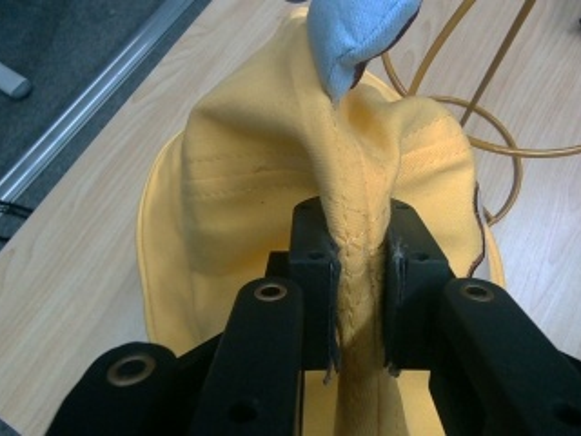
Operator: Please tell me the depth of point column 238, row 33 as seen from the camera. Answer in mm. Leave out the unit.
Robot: 480
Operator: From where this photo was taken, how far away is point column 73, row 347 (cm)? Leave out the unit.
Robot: 38
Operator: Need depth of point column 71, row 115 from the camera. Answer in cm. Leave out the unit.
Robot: 124
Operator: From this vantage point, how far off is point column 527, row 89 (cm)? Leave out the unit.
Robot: 41
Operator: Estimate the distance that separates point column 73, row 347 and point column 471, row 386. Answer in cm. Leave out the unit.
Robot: 40
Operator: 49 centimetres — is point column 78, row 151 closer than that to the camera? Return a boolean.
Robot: False
